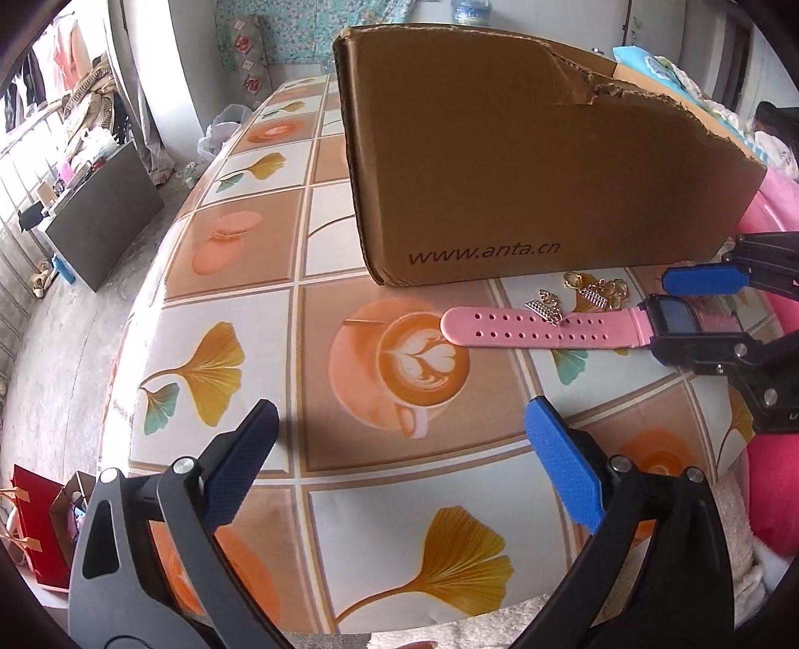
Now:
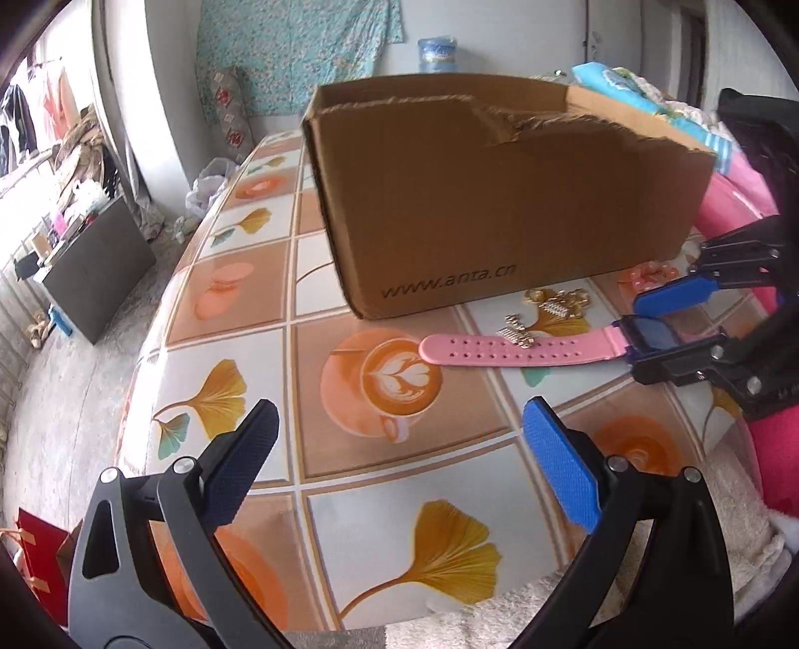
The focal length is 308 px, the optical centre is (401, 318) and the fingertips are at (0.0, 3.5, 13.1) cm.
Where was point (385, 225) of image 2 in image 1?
[424, 175]
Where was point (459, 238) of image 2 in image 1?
[507, 204]
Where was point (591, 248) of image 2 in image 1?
[637, 237]
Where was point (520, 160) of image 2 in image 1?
[586, 128]
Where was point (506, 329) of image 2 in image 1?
[536, 302]
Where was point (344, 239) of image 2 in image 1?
[372, 189]
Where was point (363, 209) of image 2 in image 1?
[400, 152]
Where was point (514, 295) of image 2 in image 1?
[554, 276]
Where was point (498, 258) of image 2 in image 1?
[543, 234]
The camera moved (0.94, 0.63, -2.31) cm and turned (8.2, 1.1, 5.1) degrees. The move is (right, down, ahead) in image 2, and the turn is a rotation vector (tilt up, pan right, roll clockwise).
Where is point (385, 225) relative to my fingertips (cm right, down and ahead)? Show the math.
Match in image 1: (424, 175)
Lens distortion: small
Corrected for the turn = (424, 175) rotated by (-8.2, -1.1, -5.1) degrees = (407, 225)
Parallax in x = 407 - 385 = 22 px
Pixels from centre = 407 - 401 = 6 px
Depth = (focal length * move right - pixels from centre * move ahead) / parallax = (308 * 0.94 - 6 * (-2.31)) / 22 = (289.52 - (-13.86)) / 22 = 303.38 / 22 = 13.8 cm
Right of the camera = (x - centre x) * depth / focal length = (385 - 401) * 13.8 / 308 = -0.7 cm
Down from the camera = (y - centre y) * depth / focal length = (225 - 318) * 13.8 / 308 = -4.2 cm
Offset = (right, down, depth) - fingertips = (-0.7, -4.2, 13.8) - (0.0, 3.5, 13.1) = (-0.7, -7.7, 0.7) cm
Would the fingertips close on that exact spot? no
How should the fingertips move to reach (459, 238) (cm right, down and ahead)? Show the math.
Match in image 1: (507, 204)
Lens distortion: too large to triangulate
Depth ~ 14.6 cm
Right of the camera ~ 2.9 cm
Down from the camera ~ -3.9 cm
Offset = (right, down, depth) - fingertips = (2.9, -3.9, 14.6) - (0.0, 3.5, 13.1) = (2.9, -7.4, 1.5) cm
Would the fingertips close on that exact spot? no
